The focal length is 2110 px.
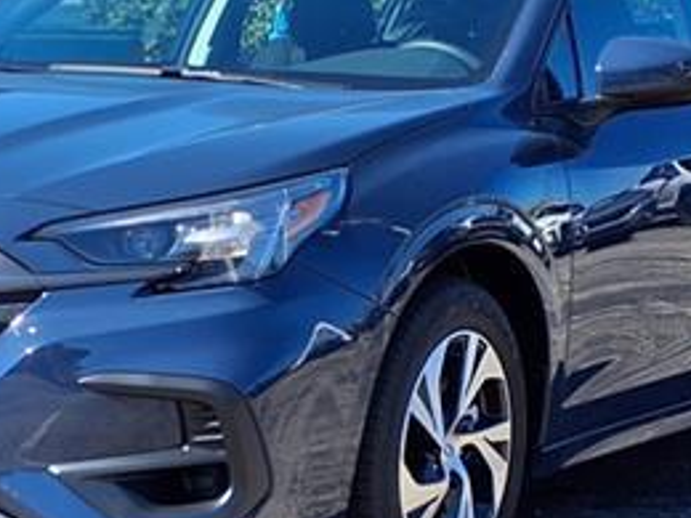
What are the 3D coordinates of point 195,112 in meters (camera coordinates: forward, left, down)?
(4.57, 0.33, -0.32)

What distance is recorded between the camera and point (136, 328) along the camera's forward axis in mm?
3971

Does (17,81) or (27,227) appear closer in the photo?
(27,227)

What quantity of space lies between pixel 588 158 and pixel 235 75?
87cm

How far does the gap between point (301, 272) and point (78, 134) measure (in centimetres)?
60

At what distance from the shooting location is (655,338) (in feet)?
17.7

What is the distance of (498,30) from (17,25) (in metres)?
1.37

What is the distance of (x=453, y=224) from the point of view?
179 inches

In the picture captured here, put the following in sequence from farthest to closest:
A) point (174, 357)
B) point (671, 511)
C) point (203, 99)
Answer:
point (671, 511) > point (203, 99) > point (174, 357)

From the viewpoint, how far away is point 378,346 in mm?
4327

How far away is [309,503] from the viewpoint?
13.8ft

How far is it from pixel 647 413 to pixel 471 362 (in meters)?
0.94

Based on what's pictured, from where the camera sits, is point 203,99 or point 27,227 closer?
point 27,227

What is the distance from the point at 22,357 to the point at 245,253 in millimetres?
483

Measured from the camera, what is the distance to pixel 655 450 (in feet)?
22.2

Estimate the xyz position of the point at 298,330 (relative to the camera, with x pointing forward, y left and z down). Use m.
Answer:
(4.11, 0.09, 0.14)

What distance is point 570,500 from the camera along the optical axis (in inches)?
236

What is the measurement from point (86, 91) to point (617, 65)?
127 centimetres

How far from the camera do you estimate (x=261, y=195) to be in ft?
13.7

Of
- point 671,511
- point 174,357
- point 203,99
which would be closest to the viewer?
point 174,357

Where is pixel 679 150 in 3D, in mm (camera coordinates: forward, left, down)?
(5458, -852, -278)

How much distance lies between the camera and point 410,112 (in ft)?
15.3

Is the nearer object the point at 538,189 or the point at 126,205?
the point at 126,205
